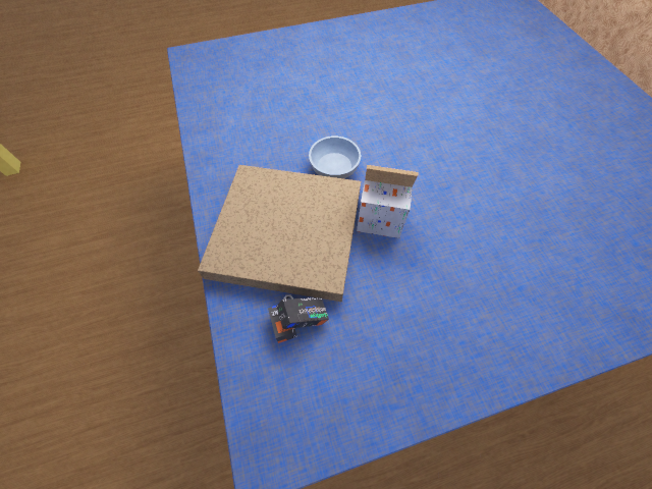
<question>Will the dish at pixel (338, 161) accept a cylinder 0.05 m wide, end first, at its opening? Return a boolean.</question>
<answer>True</answer>
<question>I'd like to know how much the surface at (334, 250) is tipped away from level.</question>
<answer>Approx. 0 deg</answer>
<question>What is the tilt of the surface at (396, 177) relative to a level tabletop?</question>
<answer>Approx. 73 deg</answer>
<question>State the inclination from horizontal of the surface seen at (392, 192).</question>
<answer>Approx. 0 deg</answer>
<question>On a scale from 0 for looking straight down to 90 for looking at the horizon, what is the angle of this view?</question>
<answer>Approx. 29 deg</answer>
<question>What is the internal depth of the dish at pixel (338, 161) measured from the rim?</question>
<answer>Approx. 0.03 m</answer>
